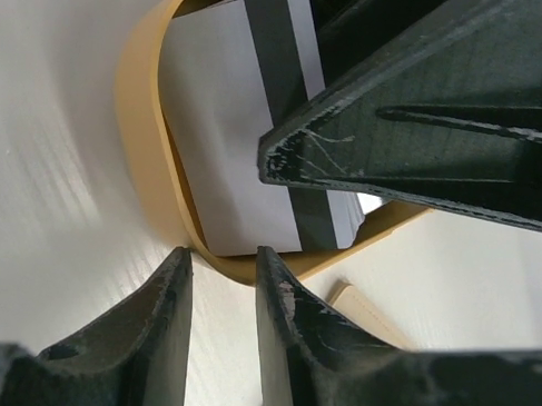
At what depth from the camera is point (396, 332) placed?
0.26 m

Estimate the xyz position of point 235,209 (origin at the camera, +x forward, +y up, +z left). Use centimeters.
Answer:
(16.7, -0.2, 1.3)

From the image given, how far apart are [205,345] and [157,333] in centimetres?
11.6

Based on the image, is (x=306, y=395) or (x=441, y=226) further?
(x=441, y=226)

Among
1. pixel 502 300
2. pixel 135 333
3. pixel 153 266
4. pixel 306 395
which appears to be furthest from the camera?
pixel 502 300

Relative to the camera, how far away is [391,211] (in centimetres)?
19.6

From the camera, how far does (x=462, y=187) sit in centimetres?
13.2

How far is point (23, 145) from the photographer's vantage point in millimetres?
145

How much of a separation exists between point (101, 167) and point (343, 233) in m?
0.09

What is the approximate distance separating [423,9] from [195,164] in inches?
3.39

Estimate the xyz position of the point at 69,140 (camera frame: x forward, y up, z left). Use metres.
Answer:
(0.154, 0.021, 0.067)

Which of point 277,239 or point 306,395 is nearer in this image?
point 306,395

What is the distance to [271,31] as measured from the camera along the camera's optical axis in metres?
0.15

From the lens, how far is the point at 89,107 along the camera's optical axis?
0.16 meters

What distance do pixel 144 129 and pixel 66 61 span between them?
4.1 centimetres

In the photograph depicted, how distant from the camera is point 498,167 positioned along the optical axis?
131mm

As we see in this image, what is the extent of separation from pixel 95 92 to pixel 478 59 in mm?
116

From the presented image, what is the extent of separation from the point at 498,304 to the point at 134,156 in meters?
0.26

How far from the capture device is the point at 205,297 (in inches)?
7.46

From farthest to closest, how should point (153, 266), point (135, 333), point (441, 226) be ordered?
point (441, 226)
point (153, 266)
point (135, 333)

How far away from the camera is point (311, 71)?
0.507 feet

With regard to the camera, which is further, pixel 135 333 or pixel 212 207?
pixel 212 207

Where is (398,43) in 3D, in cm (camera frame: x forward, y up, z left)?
(11.7, 3.8, -3.0)
